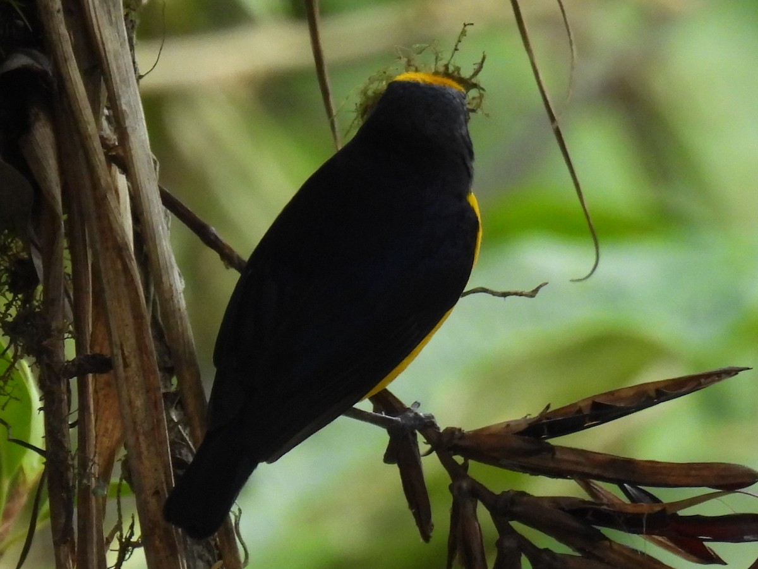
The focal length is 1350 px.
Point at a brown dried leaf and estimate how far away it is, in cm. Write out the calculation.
Location: (610, 406)
Edge pixels: (471, 431), (746, 367)
Size in pixels = √((746 − 471)² + (431 − 367)²) = 282 px
Real size ≈ 5.6 cm
Distance from the camera = focal length × real size ÷ size in pixels = 1350 × 5.6 ÷ 282 = 26.8 cm
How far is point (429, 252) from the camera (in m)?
0.34
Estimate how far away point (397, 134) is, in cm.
36.2
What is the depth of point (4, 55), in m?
0.28
